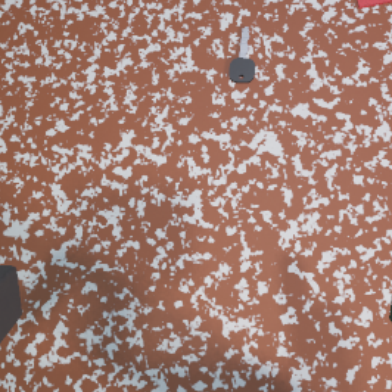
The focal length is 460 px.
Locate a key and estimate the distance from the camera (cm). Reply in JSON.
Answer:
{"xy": [242, 62], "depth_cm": 38.4}

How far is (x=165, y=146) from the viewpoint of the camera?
37.8 centimetres

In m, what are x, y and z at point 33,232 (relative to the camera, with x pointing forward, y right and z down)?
(0.374, -0.133, 0.030)

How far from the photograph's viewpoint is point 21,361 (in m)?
0.353

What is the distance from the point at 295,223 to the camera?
35.5 cm

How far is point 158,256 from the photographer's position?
36.0 cm

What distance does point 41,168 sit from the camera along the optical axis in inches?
15.15

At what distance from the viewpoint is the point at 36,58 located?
0.407 meters

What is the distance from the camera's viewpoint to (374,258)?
1.126 feet

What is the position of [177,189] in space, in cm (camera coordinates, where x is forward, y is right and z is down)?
(37.0, -1.5, -0.5)

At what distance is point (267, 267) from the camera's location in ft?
1.147
